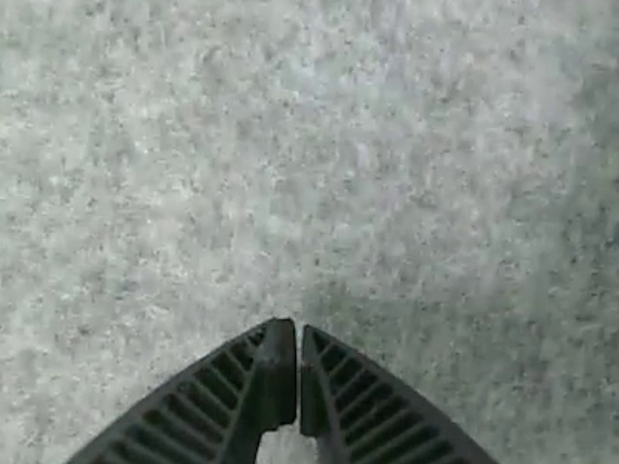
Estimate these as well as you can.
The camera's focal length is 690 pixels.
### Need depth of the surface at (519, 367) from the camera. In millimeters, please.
I'd say 135 millimeters.

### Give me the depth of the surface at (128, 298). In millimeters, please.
About 141 millimeters from the camera.

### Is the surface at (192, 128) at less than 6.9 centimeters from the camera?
no

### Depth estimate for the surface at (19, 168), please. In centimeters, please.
The depth is 14.5 centimeters.

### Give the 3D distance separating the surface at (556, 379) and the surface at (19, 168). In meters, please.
Roughly 0.115 meters.

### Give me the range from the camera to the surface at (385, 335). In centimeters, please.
13.7 centimeters or so.

